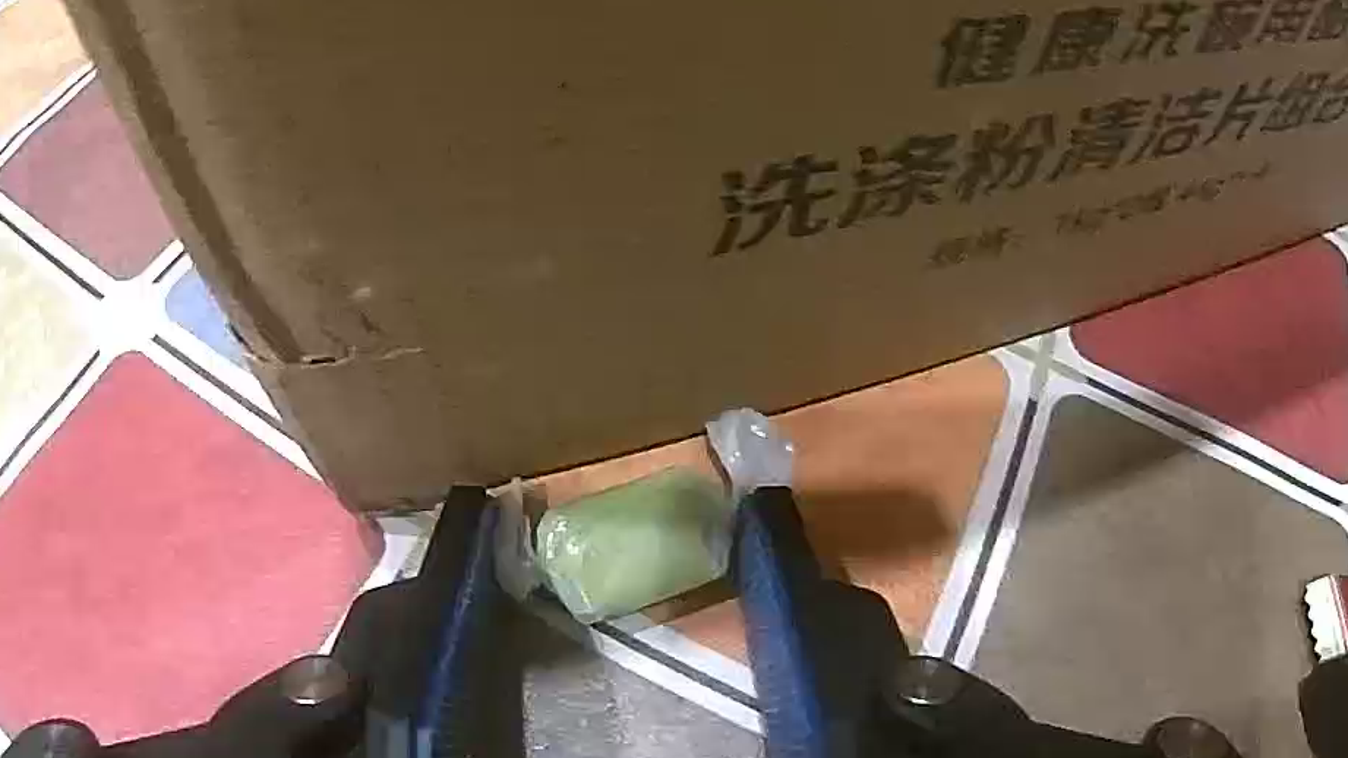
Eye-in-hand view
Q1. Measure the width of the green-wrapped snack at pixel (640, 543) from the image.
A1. About 1.6cm

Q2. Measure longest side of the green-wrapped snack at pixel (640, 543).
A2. About 2.6cm

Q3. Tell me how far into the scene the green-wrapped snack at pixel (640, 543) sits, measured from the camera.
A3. About 11.4cm

